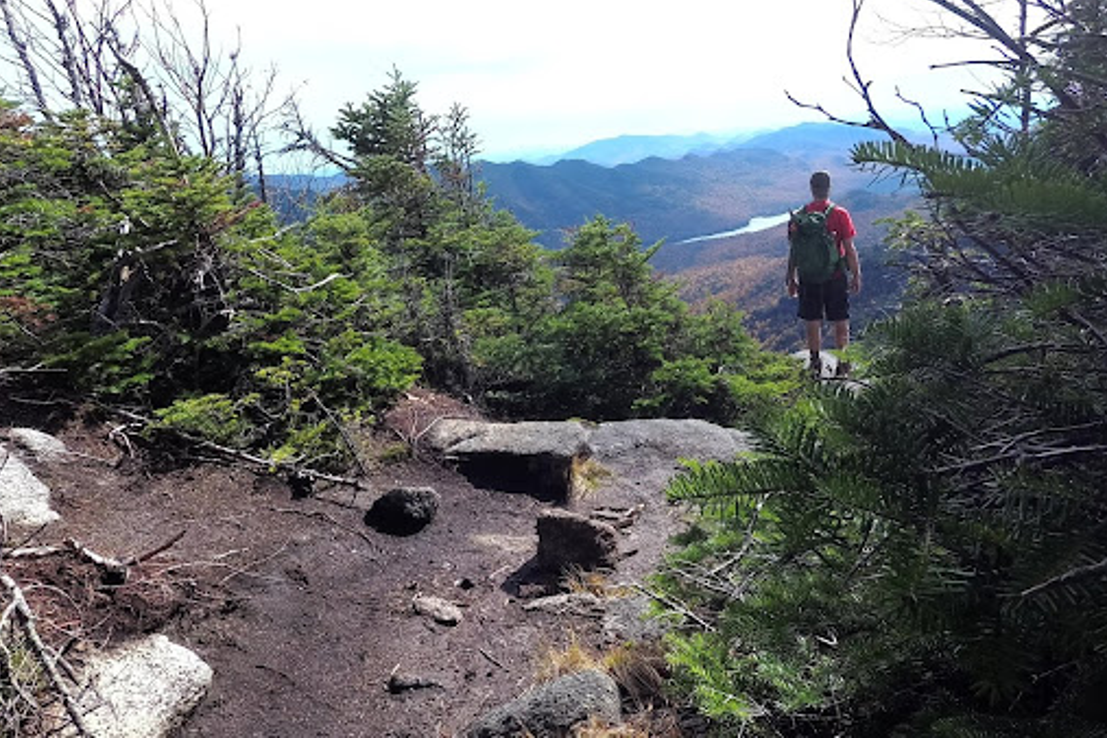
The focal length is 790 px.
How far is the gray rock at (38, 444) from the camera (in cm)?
492.6
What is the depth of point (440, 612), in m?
4.855
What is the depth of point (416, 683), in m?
4.102
